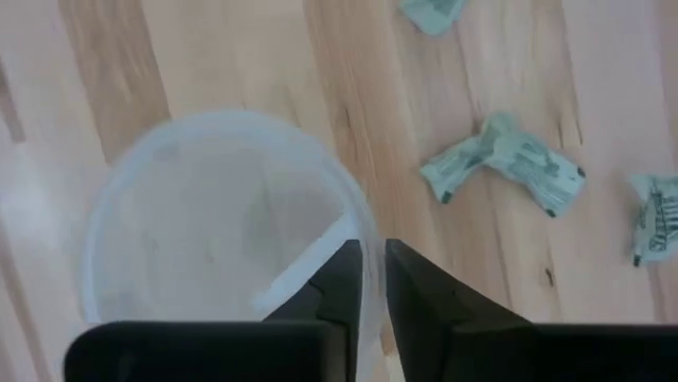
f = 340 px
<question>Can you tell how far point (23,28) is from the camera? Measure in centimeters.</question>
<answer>About 19.4 cm.</answer>
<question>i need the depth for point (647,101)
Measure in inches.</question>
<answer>About 7.1 in.</answer>
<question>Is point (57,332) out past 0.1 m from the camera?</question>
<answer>Yes.</answer>
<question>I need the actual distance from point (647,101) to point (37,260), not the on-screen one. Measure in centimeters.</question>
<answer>About 36.2 cm.</answer>
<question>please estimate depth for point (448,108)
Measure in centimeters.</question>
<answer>About 18.6 cm.</answer>
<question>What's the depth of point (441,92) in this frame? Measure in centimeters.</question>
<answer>About 18.5 cm.</answer>
